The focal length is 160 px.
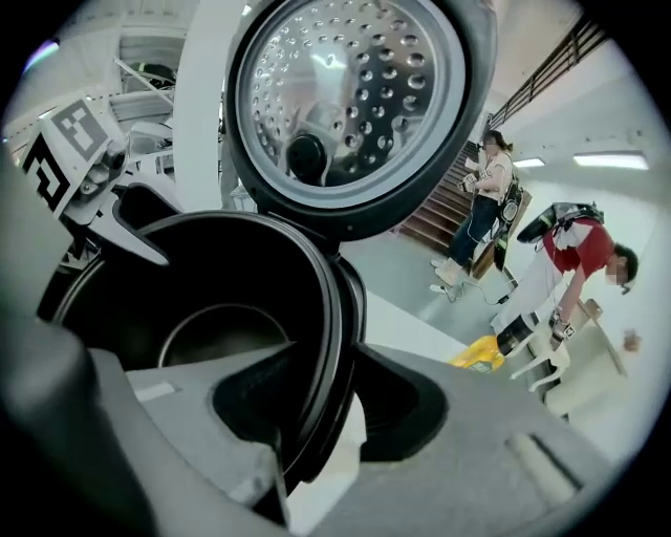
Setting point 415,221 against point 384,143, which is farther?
point 415,221

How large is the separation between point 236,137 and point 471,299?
2.047 meters

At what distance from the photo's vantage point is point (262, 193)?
17.8 cm

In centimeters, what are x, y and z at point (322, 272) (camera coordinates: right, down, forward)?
(-0.8, 0.6, 12.4)

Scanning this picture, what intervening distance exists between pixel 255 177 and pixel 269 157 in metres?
0.031

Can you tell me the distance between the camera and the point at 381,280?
4.511 ft

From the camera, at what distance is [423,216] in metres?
2.215

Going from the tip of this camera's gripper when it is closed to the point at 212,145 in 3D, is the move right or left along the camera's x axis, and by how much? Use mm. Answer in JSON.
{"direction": "left", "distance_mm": 731}

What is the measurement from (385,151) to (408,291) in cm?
141.7

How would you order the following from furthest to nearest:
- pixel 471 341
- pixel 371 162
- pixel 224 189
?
pixel 224 189, pixel 471 341, pixel 371 162

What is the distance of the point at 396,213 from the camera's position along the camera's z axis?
0.112 m

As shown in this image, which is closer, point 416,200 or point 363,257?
point 416,200

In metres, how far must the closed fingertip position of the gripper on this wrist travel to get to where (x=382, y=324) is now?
0.276

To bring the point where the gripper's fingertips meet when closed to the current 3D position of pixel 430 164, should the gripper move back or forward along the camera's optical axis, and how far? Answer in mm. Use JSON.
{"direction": "back", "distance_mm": 23}

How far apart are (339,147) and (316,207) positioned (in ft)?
0.201

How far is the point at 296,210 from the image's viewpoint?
16.6 centimetres

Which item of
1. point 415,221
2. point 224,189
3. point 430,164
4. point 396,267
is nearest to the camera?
point 430,164

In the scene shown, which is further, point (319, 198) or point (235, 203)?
point (235, 203)

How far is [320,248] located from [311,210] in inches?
1.62

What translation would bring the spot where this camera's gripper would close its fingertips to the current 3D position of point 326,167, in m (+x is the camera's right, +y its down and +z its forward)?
(0.001, -0.144, 0.029)

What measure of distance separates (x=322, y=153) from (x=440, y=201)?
9.787 ft

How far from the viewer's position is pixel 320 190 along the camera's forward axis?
0.494 feet

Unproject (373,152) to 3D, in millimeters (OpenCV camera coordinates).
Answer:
(33, -89, 109)

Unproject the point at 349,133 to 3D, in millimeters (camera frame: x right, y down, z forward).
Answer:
(14, -108, 109)

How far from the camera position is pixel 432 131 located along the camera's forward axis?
0.075m

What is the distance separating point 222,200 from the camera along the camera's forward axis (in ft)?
3.837

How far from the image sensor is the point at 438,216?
2181 mm
